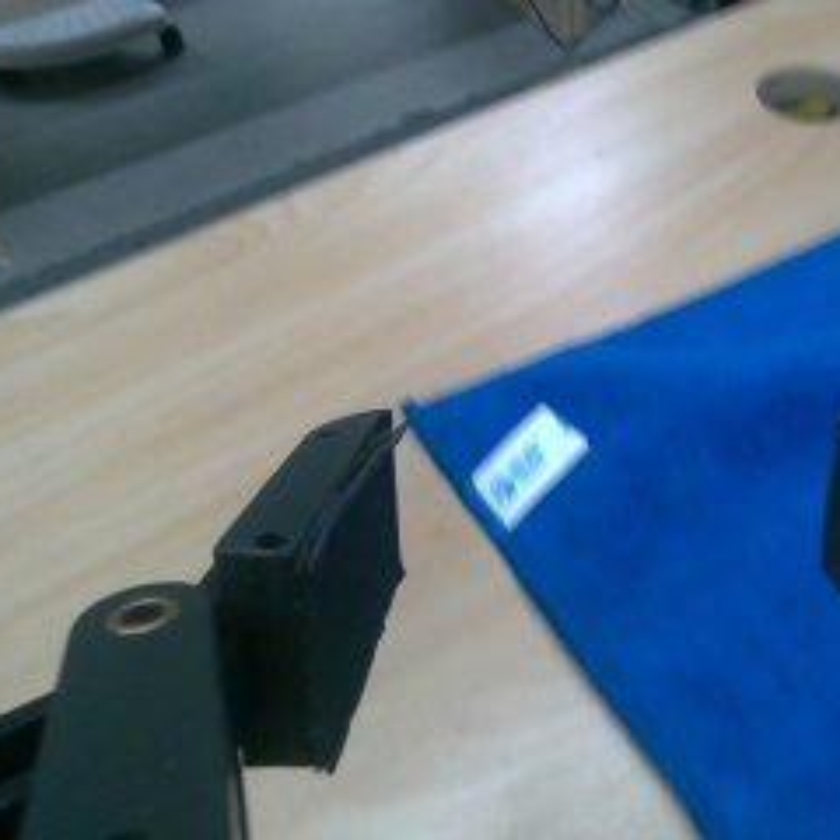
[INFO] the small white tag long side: 0.034 m
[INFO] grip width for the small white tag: 0.022 m
